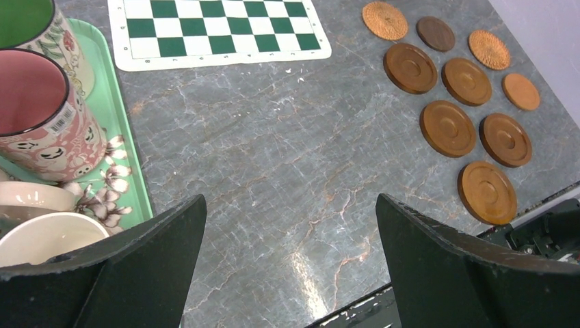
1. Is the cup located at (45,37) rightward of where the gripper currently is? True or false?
False.
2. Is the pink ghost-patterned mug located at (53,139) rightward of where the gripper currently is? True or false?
False.
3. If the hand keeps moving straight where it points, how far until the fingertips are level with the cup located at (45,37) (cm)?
19.1
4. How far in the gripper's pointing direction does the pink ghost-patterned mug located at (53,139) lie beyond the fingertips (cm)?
10.1
